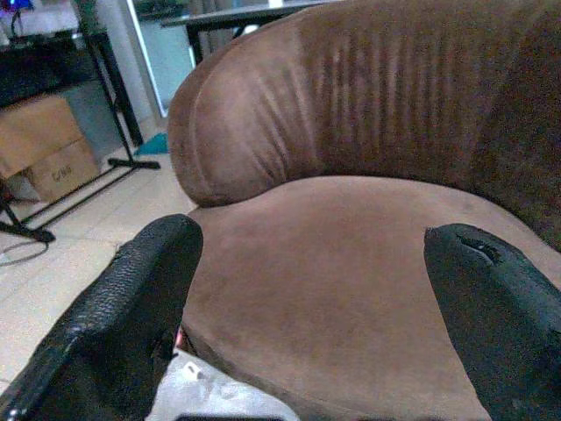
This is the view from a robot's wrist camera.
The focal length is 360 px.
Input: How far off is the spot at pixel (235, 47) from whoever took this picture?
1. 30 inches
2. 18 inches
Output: 1
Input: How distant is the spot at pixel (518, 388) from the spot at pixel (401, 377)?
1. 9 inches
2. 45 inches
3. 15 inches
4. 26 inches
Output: 3
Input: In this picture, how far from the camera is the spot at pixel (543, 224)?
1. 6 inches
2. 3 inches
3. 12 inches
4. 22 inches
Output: 4
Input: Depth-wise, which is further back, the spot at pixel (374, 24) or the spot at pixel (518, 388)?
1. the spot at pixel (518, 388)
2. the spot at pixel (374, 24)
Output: 2
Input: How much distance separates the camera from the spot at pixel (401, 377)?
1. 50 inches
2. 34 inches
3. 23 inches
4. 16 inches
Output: 4
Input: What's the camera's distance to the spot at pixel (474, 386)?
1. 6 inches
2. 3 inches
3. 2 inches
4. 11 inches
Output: 2
